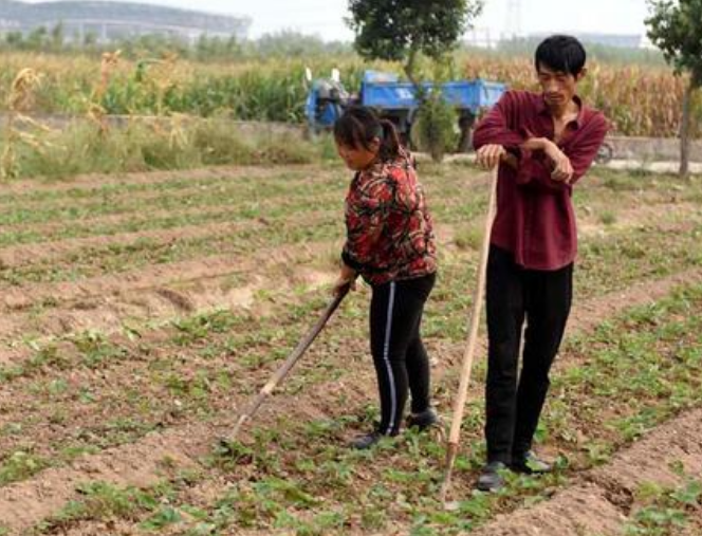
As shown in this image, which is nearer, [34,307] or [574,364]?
[574,364]

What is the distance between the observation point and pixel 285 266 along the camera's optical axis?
11.9 meters

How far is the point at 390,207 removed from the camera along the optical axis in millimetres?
6351

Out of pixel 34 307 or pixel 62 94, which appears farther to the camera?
pixel 62 94

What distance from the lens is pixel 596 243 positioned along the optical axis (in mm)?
13625

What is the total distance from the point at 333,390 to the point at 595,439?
138 cm

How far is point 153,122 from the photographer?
20113 millimetres

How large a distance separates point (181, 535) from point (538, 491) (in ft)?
5.04

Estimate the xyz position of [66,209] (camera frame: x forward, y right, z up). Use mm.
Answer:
(14708, -2798, 571)

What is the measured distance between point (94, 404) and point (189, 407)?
466 millimetres

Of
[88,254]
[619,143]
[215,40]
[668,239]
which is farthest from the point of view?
[215,40]

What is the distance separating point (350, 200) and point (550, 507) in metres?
1.67

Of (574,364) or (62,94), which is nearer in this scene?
(574,364)

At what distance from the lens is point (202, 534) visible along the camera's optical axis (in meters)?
5.11

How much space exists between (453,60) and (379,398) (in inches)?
780

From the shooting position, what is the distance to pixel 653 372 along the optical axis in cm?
815

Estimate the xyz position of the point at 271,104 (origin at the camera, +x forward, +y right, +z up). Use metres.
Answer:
(30.48, -1.63, 3.34)

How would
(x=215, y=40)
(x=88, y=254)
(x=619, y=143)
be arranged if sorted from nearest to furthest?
(x=88, y=254)
(x=619, y=143)
(x=215, y=40)

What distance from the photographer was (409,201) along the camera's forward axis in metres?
6.39

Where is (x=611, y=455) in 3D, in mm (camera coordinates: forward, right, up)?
(6473, 1129, -811)

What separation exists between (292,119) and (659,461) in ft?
78.4

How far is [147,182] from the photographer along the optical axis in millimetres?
17971

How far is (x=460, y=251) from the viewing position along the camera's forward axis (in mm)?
13212
